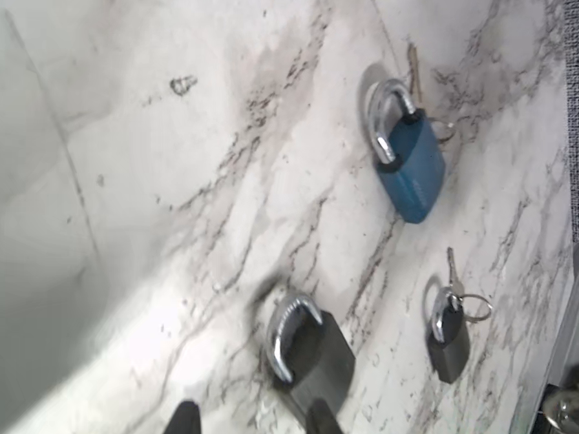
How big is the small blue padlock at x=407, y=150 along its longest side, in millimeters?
62 mm or so.

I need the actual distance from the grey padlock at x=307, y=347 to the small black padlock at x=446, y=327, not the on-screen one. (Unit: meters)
It's about 0.131 m.

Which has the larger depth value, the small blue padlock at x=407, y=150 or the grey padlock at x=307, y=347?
The more distant is the small blue padlock.

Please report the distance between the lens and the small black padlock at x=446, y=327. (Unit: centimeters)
24.6 cm or so.

